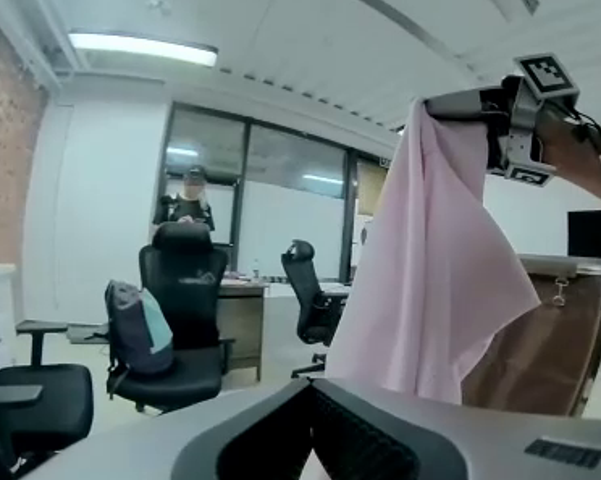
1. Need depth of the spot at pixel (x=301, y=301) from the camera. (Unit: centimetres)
171.6 centimetres
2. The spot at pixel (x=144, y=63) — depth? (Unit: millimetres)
2025 millimetres
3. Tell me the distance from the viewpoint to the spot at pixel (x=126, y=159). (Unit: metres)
2.115 metres
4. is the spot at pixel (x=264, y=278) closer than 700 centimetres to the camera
yes
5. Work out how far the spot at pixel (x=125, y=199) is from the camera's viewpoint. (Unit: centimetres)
211.8 centimetres
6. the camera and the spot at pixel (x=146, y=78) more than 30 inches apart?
yes
